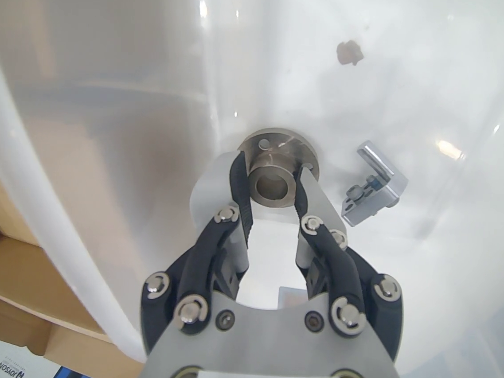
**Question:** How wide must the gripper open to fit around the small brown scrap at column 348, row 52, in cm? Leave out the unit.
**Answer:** 1.2

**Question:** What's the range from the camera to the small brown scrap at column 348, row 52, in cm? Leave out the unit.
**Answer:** 10.5

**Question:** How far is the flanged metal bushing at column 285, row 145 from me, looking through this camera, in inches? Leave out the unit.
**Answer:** 4.9

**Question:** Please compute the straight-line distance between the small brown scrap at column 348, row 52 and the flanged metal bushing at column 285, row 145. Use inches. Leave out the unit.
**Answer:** 2.2

